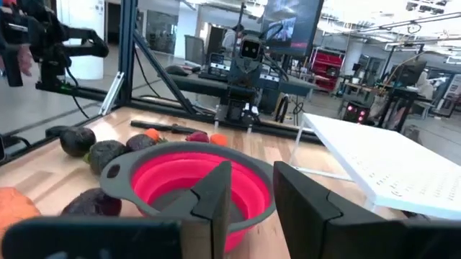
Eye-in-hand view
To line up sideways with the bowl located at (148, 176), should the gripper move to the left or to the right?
left
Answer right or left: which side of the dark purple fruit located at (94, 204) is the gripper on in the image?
right
